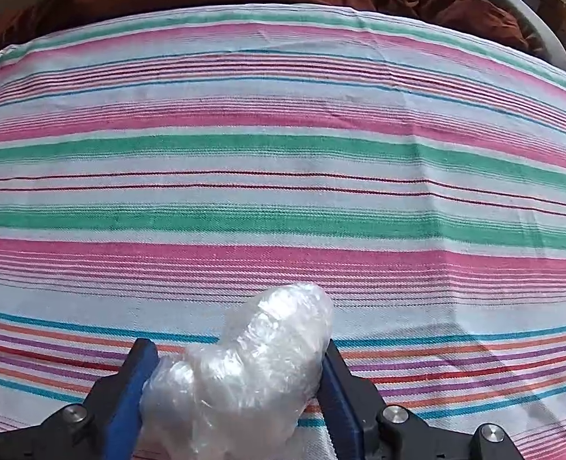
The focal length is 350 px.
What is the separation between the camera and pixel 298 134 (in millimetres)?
173

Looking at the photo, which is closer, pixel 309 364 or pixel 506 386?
pixel 309 364

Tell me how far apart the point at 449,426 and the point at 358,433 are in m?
0.069

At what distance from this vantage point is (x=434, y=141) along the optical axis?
0.589 feet

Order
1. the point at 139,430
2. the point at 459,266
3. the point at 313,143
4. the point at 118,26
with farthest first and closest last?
the point at 118,26 > the point at 313,143 > the point at 459,266 > the point at 139,430

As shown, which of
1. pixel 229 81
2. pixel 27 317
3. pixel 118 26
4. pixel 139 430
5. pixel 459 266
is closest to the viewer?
pixel 139 430

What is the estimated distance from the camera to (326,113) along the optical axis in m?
0.182

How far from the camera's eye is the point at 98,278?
0.424 feet

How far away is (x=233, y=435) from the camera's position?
0.281ft

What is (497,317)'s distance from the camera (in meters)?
0.134

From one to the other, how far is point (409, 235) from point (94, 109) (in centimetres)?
18.6

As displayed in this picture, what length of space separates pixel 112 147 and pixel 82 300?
0.084 meters

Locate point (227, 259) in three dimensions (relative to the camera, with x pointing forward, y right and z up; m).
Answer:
(0.138, -0.022, -0.012)

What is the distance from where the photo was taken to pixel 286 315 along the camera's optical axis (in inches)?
3.92

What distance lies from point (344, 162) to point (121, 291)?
11.8 centimetres

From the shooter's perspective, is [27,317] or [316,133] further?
[316,133]

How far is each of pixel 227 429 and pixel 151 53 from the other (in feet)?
0.749

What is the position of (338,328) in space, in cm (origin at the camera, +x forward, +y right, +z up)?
(12.7, 2.2, -3.7)

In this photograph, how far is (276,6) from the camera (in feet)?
0.809

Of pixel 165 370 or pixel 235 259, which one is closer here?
pixel 165 370

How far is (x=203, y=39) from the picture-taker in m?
0.214

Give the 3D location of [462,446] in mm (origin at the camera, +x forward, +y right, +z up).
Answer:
(69, 49, -54)

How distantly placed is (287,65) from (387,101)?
0.214ft
